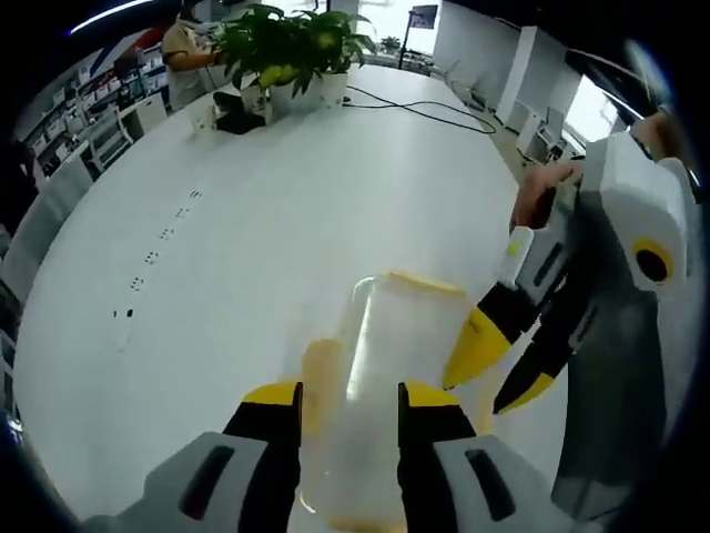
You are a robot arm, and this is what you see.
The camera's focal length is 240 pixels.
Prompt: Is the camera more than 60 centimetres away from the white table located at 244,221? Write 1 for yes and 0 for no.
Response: 0

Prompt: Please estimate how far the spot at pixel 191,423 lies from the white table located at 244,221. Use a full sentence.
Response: Measured point to point, the spot at pixel 191,423 and the white table located at 244,221 are 24.2 centimetres apart.

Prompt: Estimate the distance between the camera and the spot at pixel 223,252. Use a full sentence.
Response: From the lens, the spot at pixel 223,252 is about 24.6 centimetres away.

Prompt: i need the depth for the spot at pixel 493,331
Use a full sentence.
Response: From the lens, the spot at pixel 493,331 is about 9.9 centimetres away.

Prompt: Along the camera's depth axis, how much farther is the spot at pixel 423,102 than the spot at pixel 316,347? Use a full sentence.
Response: The additional distance from the camera to the spot at pixel 423,102, beyond the spot at pixel 316,347, is 42.1 centimetres.

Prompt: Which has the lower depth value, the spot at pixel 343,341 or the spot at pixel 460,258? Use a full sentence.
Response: For the spot at pixel 343,341 versus the spot at pixel 460,258, closer to the camera is the spot at pixel 343,341.

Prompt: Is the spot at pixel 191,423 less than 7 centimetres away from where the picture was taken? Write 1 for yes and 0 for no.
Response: 0

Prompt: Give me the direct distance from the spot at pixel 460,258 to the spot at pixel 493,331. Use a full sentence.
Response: The real-world distance between the spot at pixel 460,258 and the spot at pixel 493,331 is approximately 19.0 centimetres.

